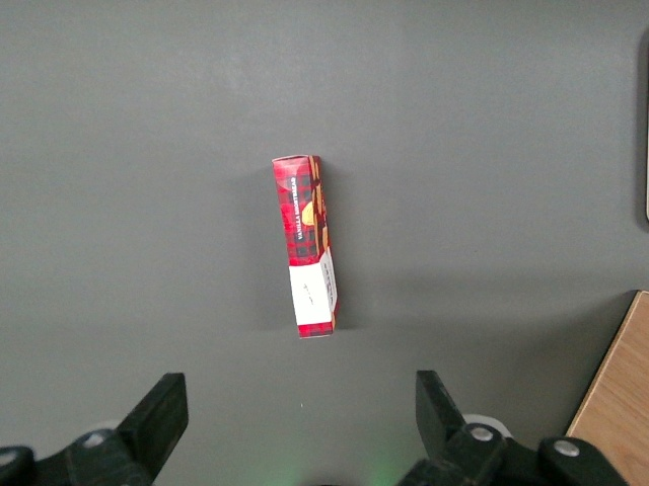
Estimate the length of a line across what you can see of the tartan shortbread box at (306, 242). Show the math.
Actual size ≈ 20.9 cm
Endpoints: (295, 156), (318, 335)
Apparent size = √((318 - 295)² + (335 - 156)²) = 180 px
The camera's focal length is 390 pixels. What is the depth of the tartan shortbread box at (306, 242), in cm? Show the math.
Depth = focal length · actual size / apparent size = 390 · 20.9 / 180 = 45.3 cm
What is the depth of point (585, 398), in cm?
55.9
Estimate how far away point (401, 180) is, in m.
0.522
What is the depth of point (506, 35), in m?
0.476
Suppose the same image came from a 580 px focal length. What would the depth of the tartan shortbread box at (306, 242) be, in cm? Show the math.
Depth = focal length · actual size / apparent size = 580 · 20.9 / 180 = 67.3 cm
